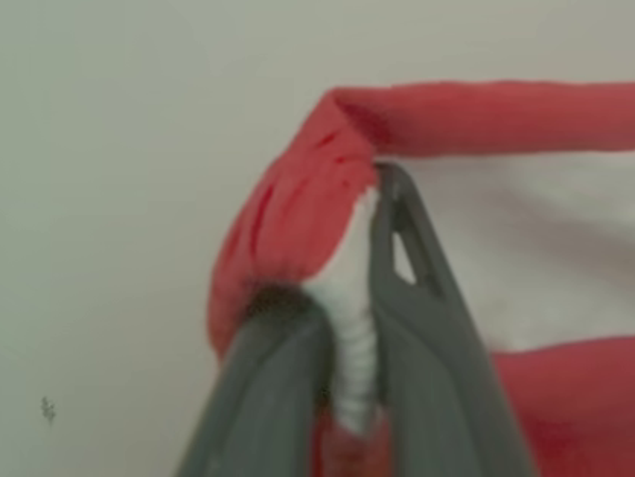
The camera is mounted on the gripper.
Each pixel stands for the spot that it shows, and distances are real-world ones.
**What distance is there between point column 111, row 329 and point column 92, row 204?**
4.6 centimetres

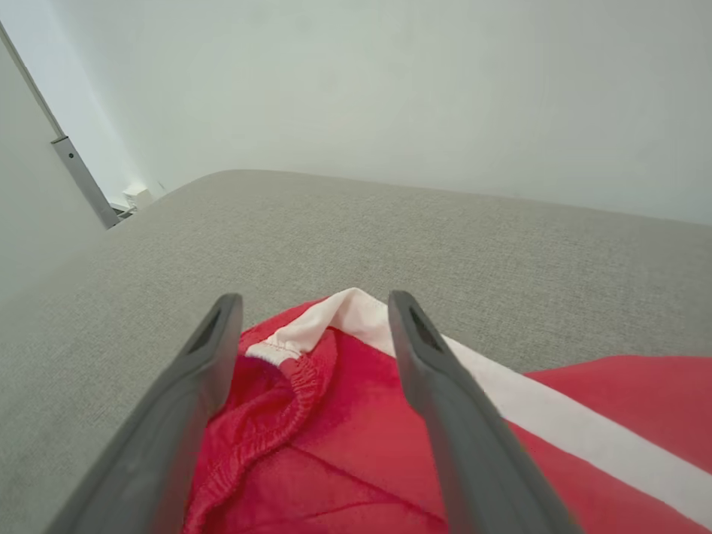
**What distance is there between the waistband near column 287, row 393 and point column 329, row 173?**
53.9 centimetres

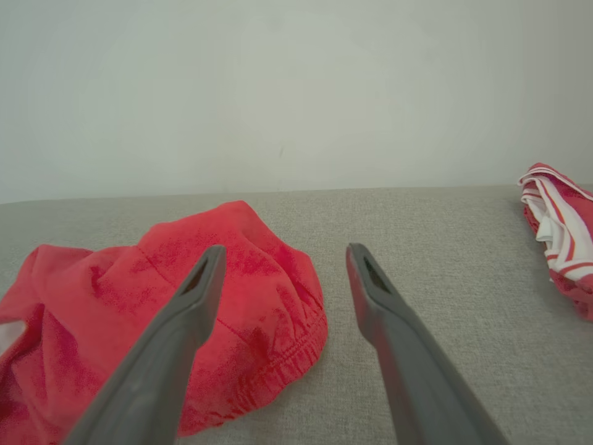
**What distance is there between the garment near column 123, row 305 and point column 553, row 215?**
31.3 centimetres

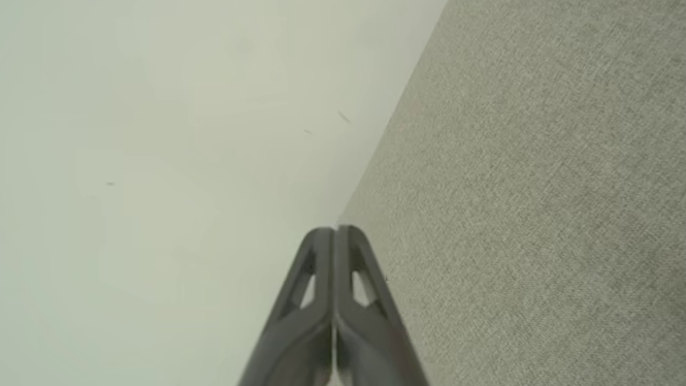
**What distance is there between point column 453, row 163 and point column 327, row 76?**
27.2 centimetres

